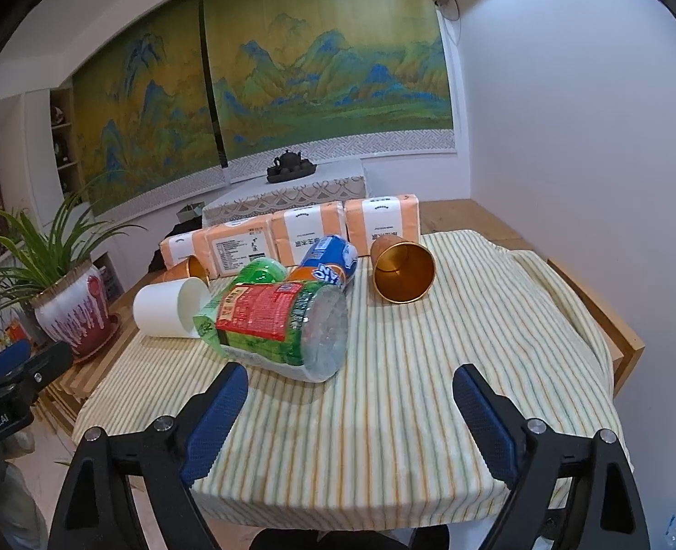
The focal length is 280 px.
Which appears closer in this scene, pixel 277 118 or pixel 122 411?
pixel 122 411

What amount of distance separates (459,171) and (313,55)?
1.196 metres

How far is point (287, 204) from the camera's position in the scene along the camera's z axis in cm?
109.9

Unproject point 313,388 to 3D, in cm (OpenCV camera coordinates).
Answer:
(-2.2, 10.0, 23.4)

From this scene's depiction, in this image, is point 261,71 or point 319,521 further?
point 261,71

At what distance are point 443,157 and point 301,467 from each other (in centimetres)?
184.5

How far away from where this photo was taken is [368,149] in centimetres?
163.3

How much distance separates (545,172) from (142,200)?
2.521 meters

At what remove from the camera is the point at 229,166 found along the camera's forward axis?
5.585ft

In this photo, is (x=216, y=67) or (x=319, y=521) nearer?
(x=319, y=521)

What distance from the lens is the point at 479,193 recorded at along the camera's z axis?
5.141 ft

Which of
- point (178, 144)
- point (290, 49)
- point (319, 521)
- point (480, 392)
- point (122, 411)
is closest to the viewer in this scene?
point (480, 392)

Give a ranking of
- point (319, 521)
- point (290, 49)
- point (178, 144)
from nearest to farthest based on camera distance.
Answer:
point (319, 521) < point (290, 49) < point (178, 144)

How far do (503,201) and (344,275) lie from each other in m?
1.330

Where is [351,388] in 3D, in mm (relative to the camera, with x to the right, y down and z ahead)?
(11, 97, 228)

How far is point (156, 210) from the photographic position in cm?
181.9

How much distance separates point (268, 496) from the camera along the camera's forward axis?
14.6 cm

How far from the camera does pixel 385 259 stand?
1.123ft

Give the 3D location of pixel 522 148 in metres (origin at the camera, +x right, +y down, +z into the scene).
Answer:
(0.811, -0.573, 0.965)

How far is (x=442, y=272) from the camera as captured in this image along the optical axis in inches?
14.49

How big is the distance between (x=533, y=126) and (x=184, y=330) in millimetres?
1306

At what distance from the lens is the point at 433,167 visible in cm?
165.7

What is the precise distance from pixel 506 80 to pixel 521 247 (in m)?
0.804
